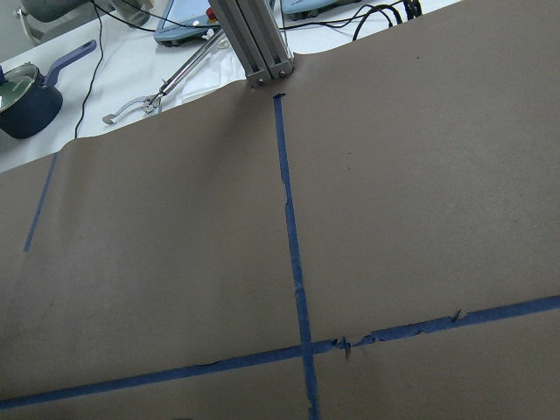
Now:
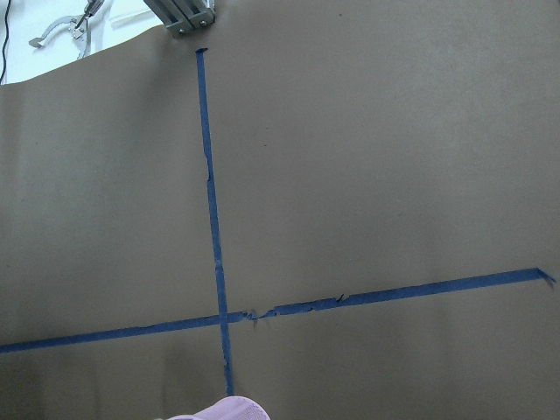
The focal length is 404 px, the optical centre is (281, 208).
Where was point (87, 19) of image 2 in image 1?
[161, 97]
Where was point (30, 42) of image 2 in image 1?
[103, 119]
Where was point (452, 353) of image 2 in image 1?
out of view
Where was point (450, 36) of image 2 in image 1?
[533, 63]
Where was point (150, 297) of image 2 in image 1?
[214, 330]
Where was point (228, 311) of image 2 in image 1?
[313, 340]
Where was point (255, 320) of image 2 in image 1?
[347, 349]
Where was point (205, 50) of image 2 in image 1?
[282, 95]
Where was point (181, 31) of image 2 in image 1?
[261, 80]
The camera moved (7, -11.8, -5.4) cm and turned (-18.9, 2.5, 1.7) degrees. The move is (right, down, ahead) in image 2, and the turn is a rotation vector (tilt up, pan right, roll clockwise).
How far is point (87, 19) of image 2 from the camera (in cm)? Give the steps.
In image 1: (161, 97)
Lens distortion: small
Without the rotation = (161, 97) rotated by (18.9, -2.5, -1.7) degrees = (113, -66)
Parallax in y = -66 - 19 = -85 px
Pixels from centre = -66 - 208 = -274 px
Depth = (focal length · move down - pixels from centre · move ahead) / parallax = (404 · (-11.8) - (-274) · (-5.4)) / (-85) = (-4767.2 - 1479.6) / (-85) = -6246.8 / (-85) = 73.5 cm
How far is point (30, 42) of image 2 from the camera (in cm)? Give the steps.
In image 1: (103, 119)
Lens distortion: small
Without the rotation = (103, 119) rotated by (18.9, -2.5, -1.7) degrees = (49, -35)
Parallax in y = -35 - 42 = -77 px
Pixels from centre = -35 - 208 = -243 px
Depth = (focal length · move down - pixels from centre · move ahead) / parallax = (404 · (-11.8) - (-243) · (-5.4)) / (-77) = (-4767.2 - 1312.2) / (-77) = -6079.4 / (-77) = 79.0 cm
